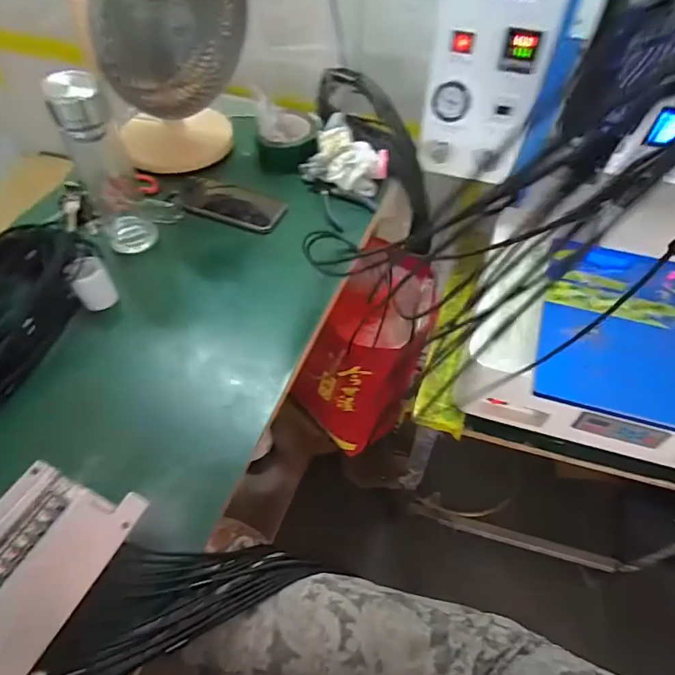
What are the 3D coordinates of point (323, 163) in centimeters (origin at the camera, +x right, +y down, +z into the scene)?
(-2.0, -25.7, 77.2)

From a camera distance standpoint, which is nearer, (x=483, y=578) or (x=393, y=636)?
(x=393, y=636)

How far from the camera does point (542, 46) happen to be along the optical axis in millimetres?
712

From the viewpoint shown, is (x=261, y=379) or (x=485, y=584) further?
(x=485, y=584)

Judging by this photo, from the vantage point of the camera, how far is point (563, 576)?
1.008m

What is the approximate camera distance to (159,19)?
0.656 metres

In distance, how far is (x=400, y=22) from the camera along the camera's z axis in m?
0.953

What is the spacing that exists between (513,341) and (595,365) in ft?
0.347

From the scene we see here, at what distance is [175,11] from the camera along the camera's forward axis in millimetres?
664

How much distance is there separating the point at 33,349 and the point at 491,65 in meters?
0.736

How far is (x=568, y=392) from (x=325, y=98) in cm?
64.8

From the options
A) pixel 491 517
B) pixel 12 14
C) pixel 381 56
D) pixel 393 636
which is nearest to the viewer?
pixel 393 636

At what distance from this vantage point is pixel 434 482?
119.5cm

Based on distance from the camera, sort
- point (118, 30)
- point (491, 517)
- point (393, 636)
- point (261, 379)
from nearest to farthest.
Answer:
1. point (393, 636)
2. point (261, 379)
3. point (118, 30)
4. point (491, 517)

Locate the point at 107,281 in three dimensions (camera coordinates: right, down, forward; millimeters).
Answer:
(-294, -64, 620)

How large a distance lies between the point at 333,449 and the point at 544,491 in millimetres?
551

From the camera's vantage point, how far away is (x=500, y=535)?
106.7cm

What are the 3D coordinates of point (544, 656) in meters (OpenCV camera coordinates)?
(0.193, 0.298, 0.388)

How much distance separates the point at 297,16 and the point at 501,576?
1249 mm

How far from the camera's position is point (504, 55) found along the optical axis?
0.735 metres

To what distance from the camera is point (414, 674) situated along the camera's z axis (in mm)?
393
